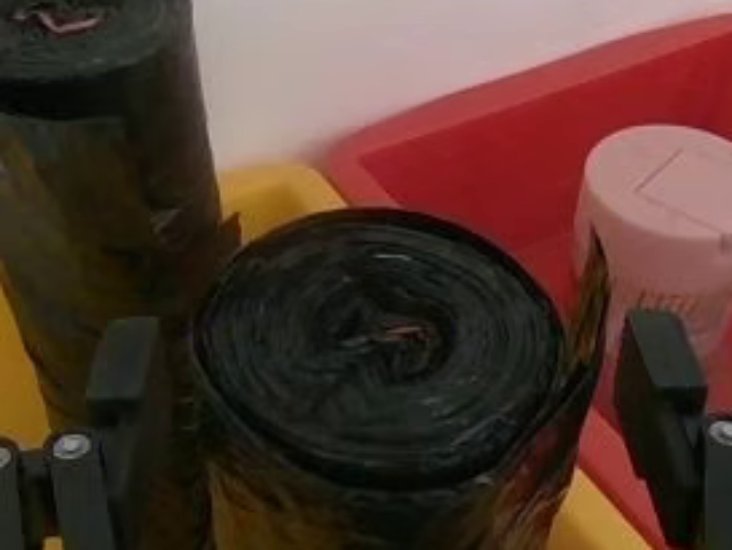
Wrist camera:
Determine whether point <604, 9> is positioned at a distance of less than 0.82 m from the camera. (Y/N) Y.
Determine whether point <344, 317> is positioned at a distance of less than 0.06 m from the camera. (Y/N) N.
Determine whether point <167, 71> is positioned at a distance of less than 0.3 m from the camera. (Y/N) Y.
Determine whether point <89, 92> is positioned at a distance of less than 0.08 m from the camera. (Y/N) N.
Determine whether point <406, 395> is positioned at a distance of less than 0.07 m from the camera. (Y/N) N.
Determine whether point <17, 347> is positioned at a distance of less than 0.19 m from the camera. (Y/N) N.
